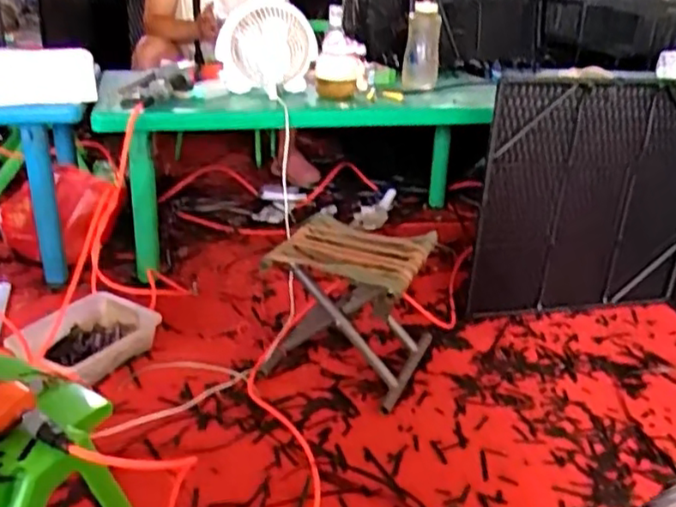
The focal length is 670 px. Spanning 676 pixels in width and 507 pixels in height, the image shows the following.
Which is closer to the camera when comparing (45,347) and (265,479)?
(265,479)

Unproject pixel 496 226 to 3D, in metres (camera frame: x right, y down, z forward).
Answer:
(0.387, -0.065, 1.625)

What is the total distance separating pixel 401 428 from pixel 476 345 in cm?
38.7

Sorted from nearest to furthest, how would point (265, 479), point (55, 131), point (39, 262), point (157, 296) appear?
1. point (265, 479)
2. point (157, 296)
3. point (39, 262)
4. point (55, 131)

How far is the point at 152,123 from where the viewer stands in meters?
1.581

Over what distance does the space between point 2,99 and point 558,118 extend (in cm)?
133.6

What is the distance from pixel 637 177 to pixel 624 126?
146 mm

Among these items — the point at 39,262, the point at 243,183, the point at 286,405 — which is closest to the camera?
the point at 286,405

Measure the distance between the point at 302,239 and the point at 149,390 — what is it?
1.481 feet

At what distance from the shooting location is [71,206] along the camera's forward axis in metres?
2.002

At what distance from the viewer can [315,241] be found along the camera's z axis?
4.545 feet

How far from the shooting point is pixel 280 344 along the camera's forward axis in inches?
59.45

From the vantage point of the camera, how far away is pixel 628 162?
5.321 ft

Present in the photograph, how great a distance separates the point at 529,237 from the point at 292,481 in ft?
2.887

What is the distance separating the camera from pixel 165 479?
1124 millimetres

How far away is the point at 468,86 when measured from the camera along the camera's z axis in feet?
6.877

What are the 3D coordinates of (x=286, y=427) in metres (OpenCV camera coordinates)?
(-0.095, 0.326, 1.256)

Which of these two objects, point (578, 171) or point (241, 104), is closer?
point (578, 171)

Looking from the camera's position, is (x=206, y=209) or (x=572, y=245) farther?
(x=206, y=209)

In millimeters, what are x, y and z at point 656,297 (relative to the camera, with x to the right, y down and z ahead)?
(875, 120, 1830)

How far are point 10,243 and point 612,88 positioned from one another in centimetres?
165.1

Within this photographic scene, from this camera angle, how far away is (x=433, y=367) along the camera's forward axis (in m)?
1.498

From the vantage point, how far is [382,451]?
4.117 ft
